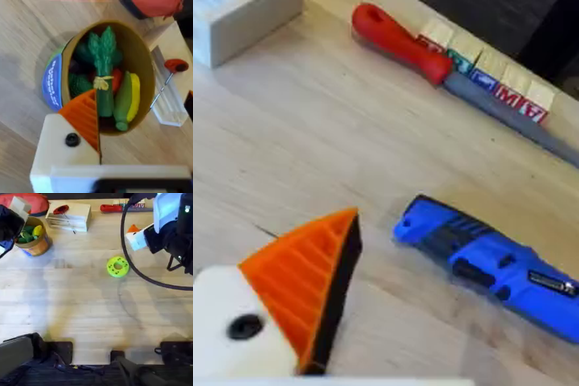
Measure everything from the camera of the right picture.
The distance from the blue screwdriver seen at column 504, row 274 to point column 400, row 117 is 17.8 centimeters.
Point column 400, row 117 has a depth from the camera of 45.2 centimeters.
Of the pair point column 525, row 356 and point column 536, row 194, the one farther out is point column 536, row 194.
